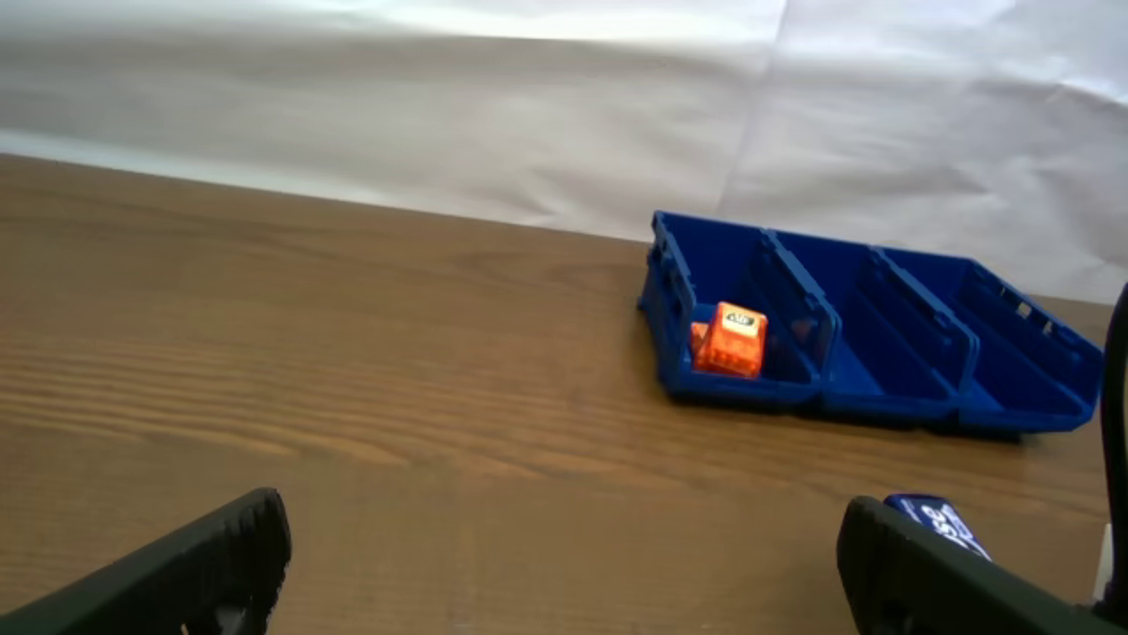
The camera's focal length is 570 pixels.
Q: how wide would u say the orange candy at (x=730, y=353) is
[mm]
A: Around 41 mm across.
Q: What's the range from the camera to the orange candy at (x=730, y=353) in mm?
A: The orange candy at (x=730, y=353) sits about 385 mm away.
